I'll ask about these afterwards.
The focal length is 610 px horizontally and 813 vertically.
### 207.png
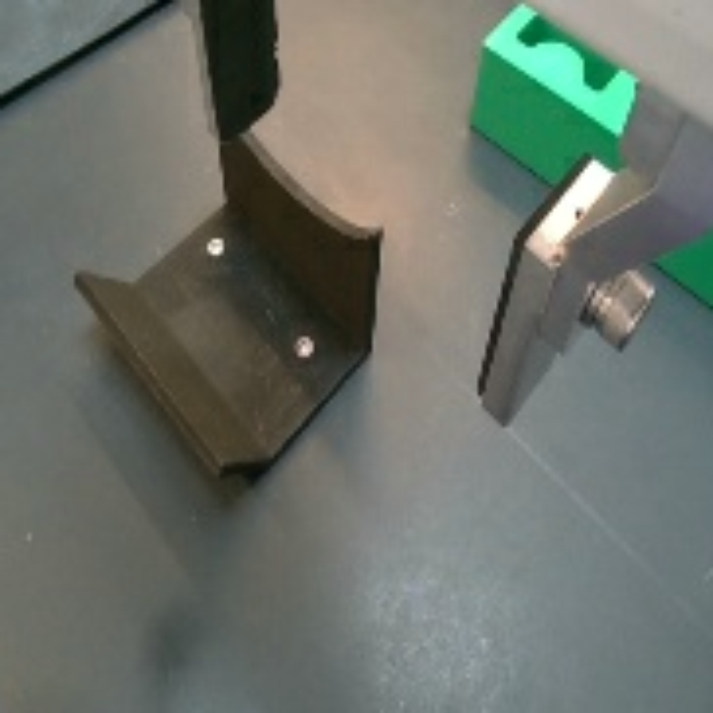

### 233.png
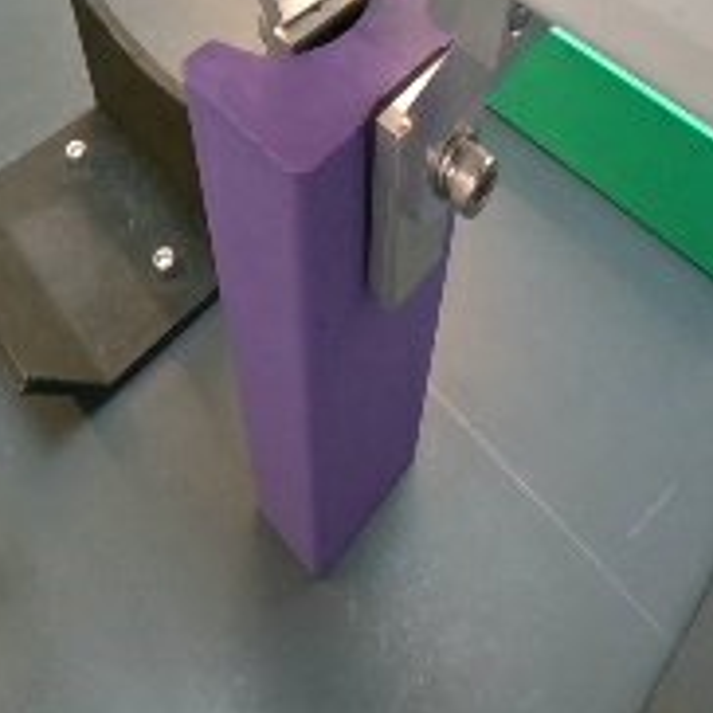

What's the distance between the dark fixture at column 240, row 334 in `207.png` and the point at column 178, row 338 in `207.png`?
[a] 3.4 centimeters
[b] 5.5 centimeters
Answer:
a
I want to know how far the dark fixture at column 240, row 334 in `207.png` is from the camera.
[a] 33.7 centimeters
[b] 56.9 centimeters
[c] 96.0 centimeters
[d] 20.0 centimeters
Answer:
a
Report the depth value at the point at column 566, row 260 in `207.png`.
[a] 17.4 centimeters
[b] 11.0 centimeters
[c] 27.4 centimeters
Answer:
b
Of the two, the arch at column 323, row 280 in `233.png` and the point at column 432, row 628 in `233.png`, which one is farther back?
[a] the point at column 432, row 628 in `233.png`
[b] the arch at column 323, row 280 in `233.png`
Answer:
a
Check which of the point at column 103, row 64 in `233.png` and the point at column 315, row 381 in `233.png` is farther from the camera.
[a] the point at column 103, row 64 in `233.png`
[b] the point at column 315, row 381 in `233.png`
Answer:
a
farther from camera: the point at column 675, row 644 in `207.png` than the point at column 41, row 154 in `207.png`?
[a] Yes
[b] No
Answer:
b
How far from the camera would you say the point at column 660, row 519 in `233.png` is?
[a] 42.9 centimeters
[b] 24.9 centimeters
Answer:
b
